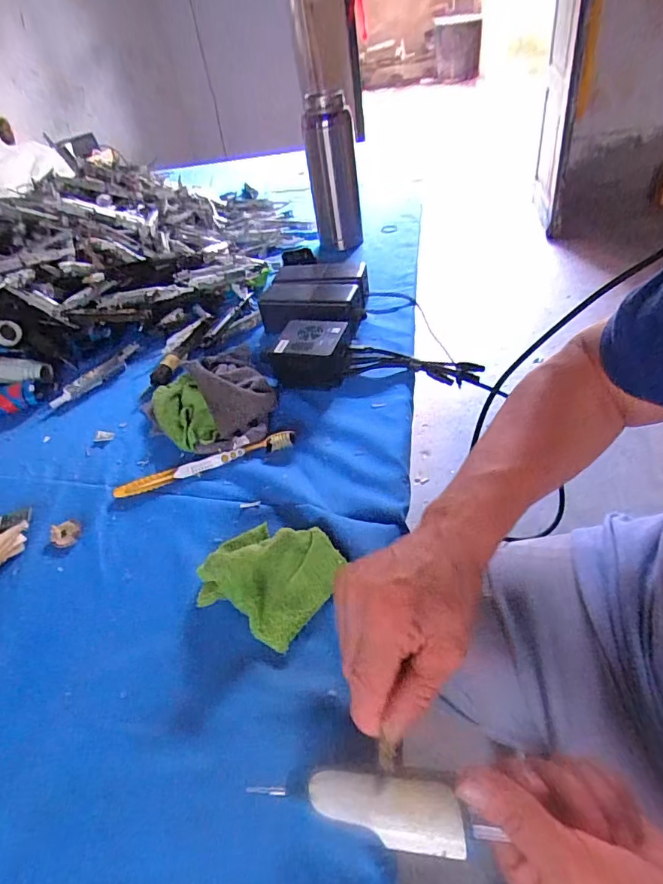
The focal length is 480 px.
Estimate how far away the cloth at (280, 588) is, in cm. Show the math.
Endpoints: (217, 547), (322, 607)
Physical span: about 9.3 cm
Apparent span = sqrt((322 - 217)^2 + (607 - 547)^2) = 121 px
Depth = focal length * physical span / apparent span = 480 * 9.3 / 121 = 36.9 cm
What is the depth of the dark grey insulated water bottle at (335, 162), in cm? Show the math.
Endpoints: (322, 93), (344, 253)
Physical span: about 26.0 cm
Apparent span = sqrt((344 - 322)^2 + (253 - 93)^2) = 162 px
Depth = focal length * physical span / apparent span = 480 * 26.0 / 162 = 77.0 cm
